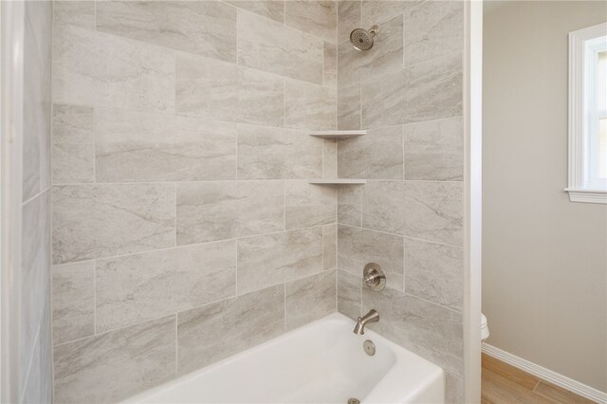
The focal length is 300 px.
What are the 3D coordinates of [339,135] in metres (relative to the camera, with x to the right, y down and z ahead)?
(0.19, -0.37, 1.63)

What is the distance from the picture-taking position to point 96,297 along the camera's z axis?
1.07 meters

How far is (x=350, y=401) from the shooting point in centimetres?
150

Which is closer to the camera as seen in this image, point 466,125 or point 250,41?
point 466,125

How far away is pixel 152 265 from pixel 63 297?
0.94 ft

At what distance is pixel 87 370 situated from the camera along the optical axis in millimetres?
1066

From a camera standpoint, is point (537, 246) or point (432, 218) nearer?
point (432, 218)

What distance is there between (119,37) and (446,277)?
5.26 feet

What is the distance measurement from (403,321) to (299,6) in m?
1.71

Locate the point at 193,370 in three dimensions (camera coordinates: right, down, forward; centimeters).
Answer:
(-48, 73, 130)

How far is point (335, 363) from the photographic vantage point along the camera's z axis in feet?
5.44

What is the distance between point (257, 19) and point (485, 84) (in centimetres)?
190

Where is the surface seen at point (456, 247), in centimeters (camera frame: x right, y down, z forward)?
(64, 19, 124)

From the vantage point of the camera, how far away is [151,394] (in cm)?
116

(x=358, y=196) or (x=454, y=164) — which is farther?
(x=358, y=196)

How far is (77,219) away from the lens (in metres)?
1.03

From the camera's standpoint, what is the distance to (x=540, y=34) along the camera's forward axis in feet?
6.77

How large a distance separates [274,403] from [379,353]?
0.57 meters

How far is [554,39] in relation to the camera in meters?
2.01

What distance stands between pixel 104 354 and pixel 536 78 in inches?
115

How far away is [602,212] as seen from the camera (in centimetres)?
183

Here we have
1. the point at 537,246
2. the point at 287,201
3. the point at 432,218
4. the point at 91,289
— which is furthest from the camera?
the point at 537,246

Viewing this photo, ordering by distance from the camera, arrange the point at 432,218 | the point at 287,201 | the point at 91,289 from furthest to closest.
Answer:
the point at 287,201 → the point at 432,218 → the point at 91,289
